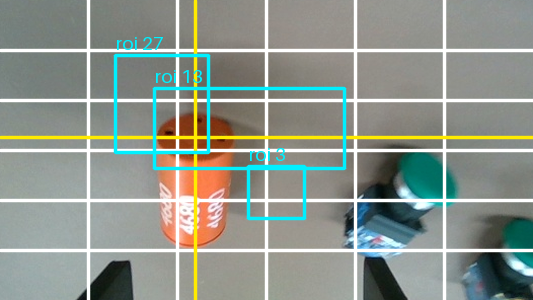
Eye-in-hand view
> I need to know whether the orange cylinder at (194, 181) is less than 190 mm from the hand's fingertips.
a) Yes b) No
a
